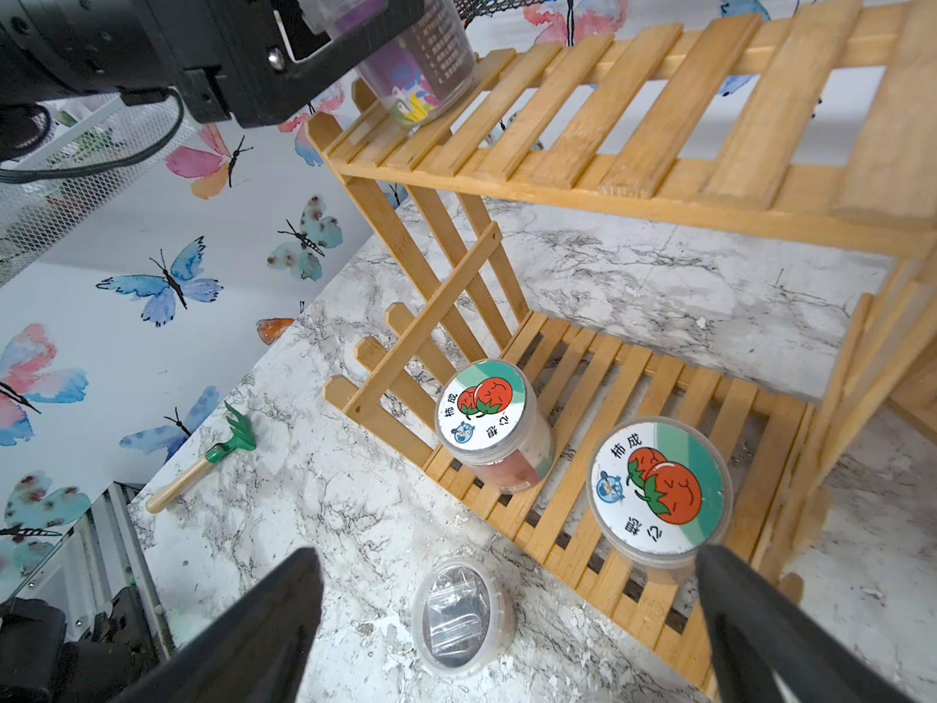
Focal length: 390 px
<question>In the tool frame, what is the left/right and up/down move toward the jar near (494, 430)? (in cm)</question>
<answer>0.6 centimeters left / 9.8 centimeters down</answer>
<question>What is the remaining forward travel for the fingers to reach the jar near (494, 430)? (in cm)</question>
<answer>18.0 centimeters</answer>
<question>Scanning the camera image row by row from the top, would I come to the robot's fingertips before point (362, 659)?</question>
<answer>yes</answer>
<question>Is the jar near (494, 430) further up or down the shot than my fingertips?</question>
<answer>up</answer>
